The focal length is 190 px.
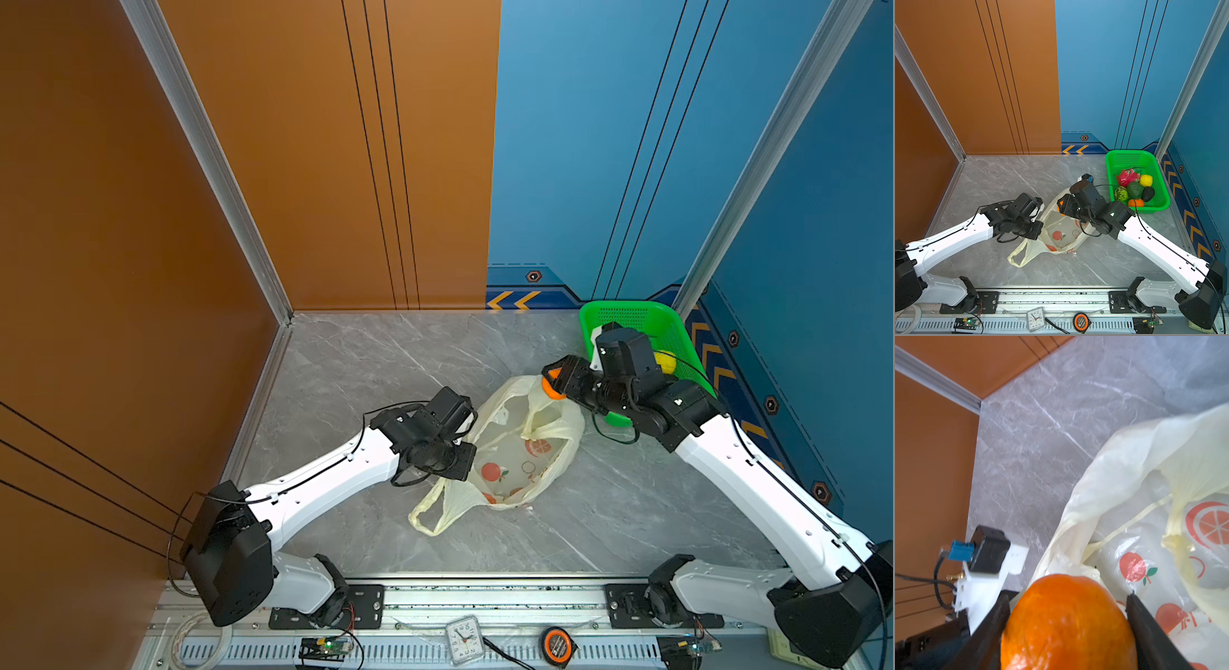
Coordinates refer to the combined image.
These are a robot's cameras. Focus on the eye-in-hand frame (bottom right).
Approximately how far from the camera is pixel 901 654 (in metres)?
0.164

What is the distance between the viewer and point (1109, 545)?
336mm

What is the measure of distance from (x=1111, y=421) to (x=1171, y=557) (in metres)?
0.256

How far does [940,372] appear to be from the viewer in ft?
2.122

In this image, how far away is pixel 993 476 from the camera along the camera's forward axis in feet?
1.966

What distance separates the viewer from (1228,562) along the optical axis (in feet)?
0.763

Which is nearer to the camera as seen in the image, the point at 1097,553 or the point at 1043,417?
the point at 1097,553

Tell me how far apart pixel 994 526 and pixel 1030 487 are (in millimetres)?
167

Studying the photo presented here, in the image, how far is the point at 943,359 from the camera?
1.941 feet

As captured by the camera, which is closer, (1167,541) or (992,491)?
(1167,541)

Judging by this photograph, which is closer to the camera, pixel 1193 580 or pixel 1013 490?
pixel 1193 580

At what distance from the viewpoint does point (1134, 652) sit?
61 millimetres

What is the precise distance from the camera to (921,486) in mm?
611

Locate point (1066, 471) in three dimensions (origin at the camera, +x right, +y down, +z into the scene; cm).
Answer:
(1.1, -6.7, 42.1)

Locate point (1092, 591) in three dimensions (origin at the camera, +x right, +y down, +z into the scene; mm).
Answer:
(13, 34, 78)

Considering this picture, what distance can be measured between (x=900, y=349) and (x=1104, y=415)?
0.647 metres

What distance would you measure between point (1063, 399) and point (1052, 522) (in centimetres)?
28.5
